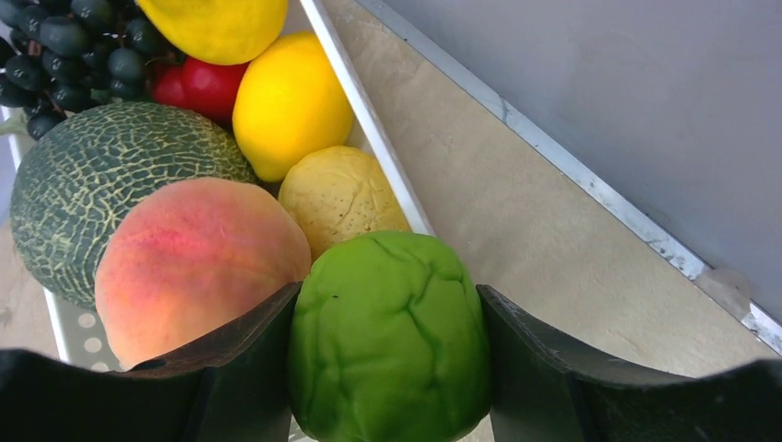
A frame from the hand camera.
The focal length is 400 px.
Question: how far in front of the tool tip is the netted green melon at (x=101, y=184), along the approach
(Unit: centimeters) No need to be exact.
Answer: I'd say 5 centimeters.

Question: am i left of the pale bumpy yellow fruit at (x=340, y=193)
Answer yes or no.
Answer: no

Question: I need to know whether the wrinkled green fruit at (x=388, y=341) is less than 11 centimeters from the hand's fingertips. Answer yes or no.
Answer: yes

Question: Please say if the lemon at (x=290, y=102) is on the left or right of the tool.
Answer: I'm going with left.

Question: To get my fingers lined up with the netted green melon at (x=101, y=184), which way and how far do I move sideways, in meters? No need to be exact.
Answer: Best guess: 0.13 meters left.

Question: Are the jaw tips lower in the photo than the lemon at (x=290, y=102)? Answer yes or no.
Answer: Yes.

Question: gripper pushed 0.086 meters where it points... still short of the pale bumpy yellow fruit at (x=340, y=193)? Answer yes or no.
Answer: no

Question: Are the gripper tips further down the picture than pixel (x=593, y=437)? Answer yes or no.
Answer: No.

